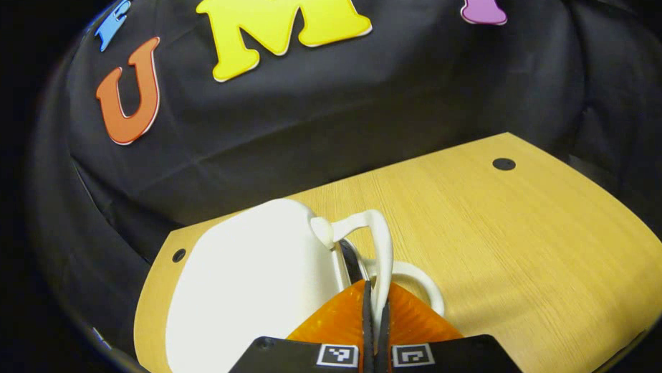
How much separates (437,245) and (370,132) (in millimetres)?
306

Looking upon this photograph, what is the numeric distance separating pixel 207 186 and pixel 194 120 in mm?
199

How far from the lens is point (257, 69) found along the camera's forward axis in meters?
0.39

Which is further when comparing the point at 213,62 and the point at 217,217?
the point at 217,217

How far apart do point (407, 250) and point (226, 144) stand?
0.45 metres

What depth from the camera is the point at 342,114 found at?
0.46m

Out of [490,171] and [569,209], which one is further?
[490,171]

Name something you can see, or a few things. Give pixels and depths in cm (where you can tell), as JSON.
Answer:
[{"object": "wooden table", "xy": [516, 262], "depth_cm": 22.4}, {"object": "white suitcase", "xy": [251, 292]}]

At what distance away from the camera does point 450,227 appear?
331 millimetres

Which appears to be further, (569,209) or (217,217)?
(217,217)

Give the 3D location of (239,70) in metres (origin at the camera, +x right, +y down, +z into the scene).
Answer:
(-0.205, -0.266, 0.390)

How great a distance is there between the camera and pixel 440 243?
311 millimetres

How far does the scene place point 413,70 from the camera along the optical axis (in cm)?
39.6

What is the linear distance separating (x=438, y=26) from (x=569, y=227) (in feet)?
1.71

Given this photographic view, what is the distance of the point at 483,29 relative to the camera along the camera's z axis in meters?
0.31

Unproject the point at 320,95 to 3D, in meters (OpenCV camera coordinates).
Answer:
(-0.028, -0.208, 0.430)

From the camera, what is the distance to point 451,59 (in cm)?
37.4

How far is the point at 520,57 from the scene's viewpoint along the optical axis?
330 mm
